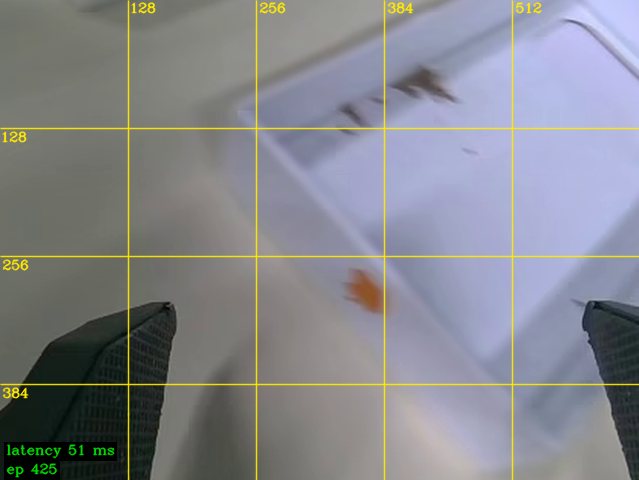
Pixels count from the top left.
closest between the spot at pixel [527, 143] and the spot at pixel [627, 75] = the spot at pixel [527, 143]
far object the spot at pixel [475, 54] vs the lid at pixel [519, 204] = the spot at pixel [475, 54]
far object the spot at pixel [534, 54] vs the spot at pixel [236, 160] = the spot at pixel [534, 54]
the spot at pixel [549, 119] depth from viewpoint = 21.3 cm
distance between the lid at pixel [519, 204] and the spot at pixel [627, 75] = 10.3 cm
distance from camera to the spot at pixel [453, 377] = 12.6 cm
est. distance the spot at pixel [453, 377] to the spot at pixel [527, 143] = 10.6 cm
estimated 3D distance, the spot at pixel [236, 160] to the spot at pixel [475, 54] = 11.4 cm
